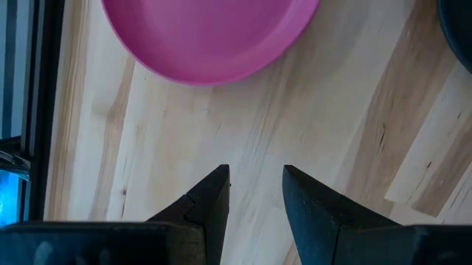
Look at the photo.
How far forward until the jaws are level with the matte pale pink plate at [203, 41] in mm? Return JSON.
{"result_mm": 137}
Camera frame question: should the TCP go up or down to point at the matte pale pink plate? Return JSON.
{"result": "up"}
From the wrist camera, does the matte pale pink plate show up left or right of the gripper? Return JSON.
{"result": "left"}
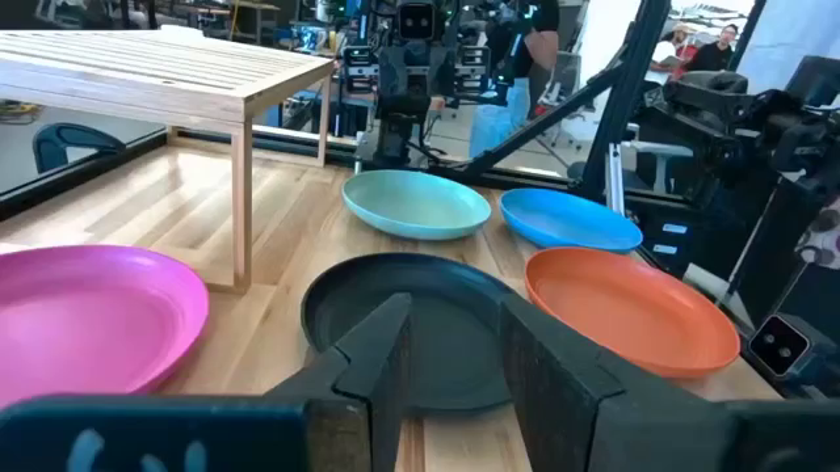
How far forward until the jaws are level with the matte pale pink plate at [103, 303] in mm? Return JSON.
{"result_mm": 190}
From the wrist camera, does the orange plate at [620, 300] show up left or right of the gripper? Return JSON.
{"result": "right"}
